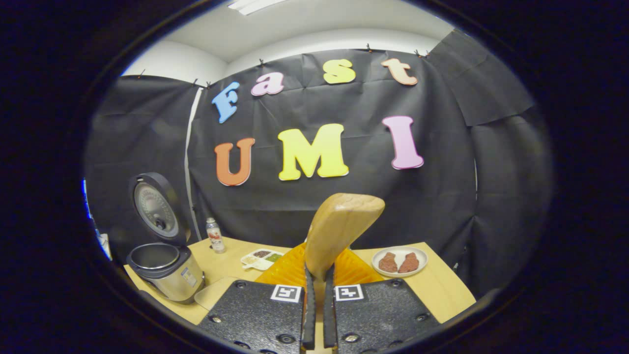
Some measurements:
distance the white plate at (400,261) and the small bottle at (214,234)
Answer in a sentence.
I get 30.3 inches.
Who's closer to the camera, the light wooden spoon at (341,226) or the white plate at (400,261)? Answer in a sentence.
It's the light wooden spoon.
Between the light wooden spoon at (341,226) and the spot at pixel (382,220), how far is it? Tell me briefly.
Around 28.0 inches, point to point.
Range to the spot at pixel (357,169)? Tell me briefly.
Approximately 28.7 inches.
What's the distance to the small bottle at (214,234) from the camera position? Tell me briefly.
About 22.2 inches from the camera.
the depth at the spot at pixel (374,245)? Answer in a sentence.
It's about 27.4 inches away.
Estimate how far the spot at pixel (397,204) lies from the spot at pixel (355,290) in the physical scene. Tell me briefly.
Looks like 28.3 inches.
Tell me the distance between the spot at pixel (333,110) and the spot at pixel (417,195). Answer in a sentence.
They're about 26.7 inches apart.
